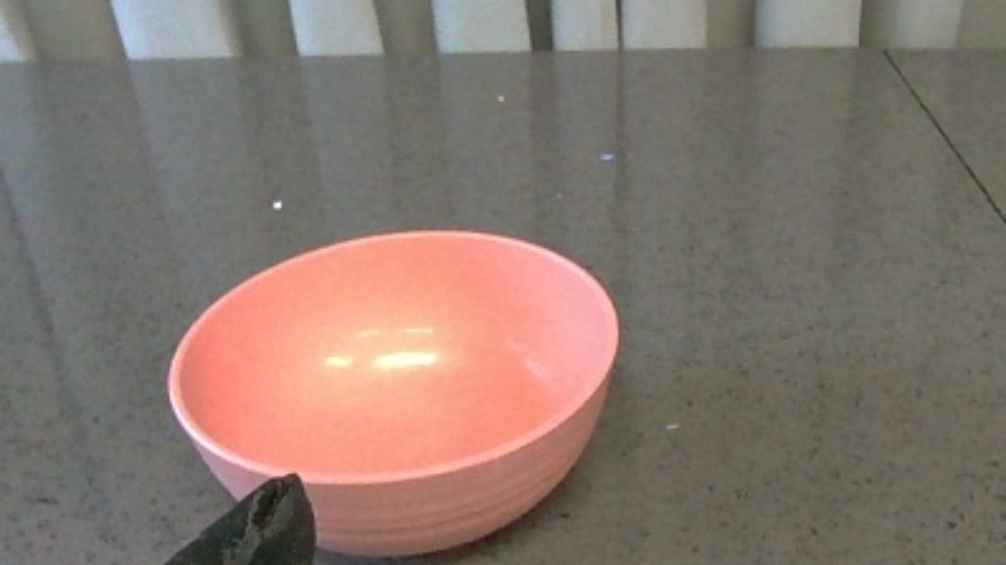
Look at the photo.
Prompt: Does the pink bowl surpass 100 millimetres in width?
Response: Yes.

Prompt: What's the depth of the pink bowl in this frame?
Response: Roughly 371 millimetres.

